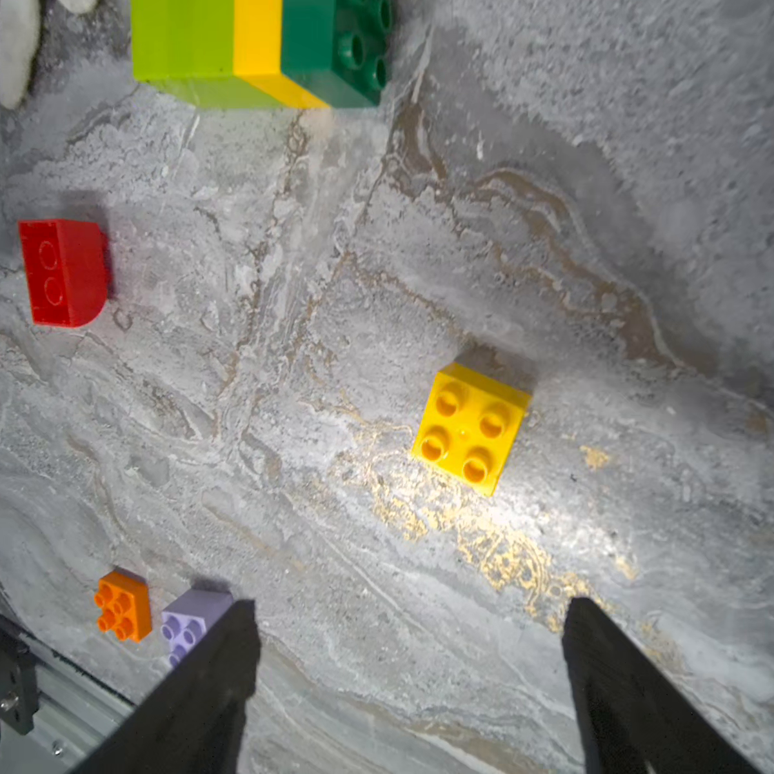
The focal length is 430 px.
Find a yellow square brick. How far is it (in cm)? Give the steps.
Pixel: (475, 409)
Opposite edges: (425, 411), (511, 445)
Span in pixels = √((511 - 425)² + (445 - 411)²) = 92 px
True span ≈ 3.1 cm
Depth = focal length × true span / span in pixels = 430 × 3.1 / 92 = 14.5 cm
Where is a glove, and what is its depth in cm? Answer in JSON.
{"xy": [11, 46], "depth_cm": 22.1}
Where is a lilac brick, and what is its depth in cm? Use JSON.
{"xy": [196, 608], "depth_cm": 22.7}
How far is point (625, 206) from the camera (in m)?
0.14
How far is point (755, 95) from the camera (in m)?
0.12
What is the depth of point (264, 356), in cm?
19.9
